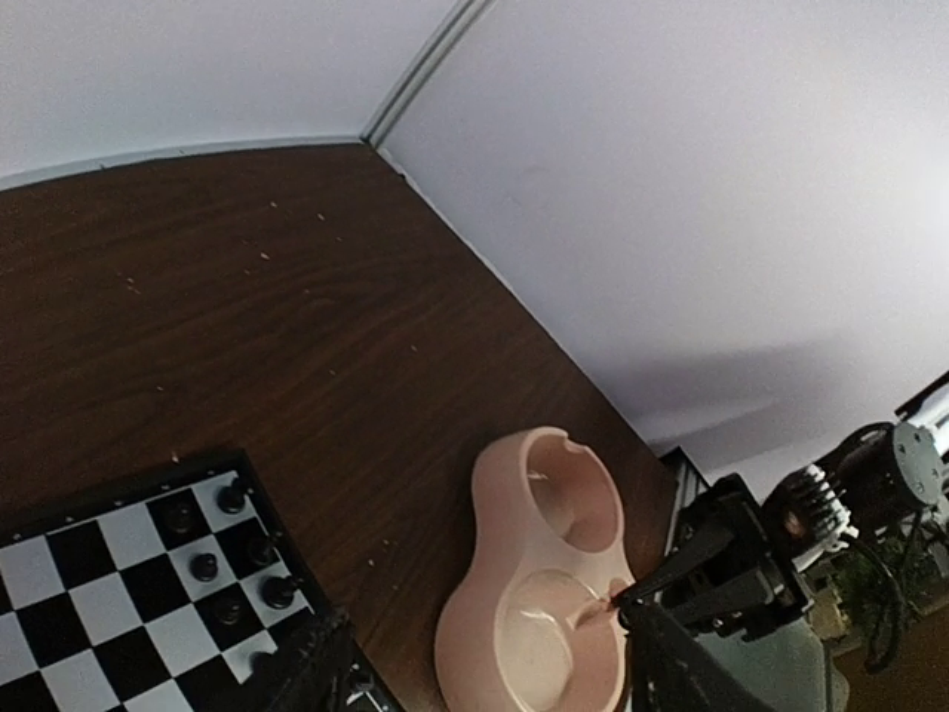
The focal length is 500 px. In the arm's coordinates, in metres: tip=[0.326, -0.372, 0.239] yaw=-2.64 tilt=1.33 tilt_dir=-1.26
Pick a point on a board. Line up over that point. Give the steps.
Board: at (116, 622)
Spot straight below the gripper: (250, 704)
Error right in the image ≈ -0.084 m
Error up in the image ≈ 0.015 m
Image right, in the arm's axes = (cos(yaw), sin(yaw)) = (cos(-2.64), sin(-2.64)) = (-0.877, -0.481)
Image up, in the arm's axes = (-sin(yaw), cos(yaw)) = (0.481, -0.877)
Move = error right * image right + error up * image up = -0.084 * (-0.877, -0.481) + 0.015 * (0.481, -0.877) = (0.081, 0.027) m
Target = tip + move = (0.326, -0.372) + (0.081, 0.027) = (0.407, -0.345) m
Length of the move = sqrt(0.081^2 + 0.027^2) = 0.085 m
Lined up already (within 0.02 m)? 0.085 >= 0.02, so no
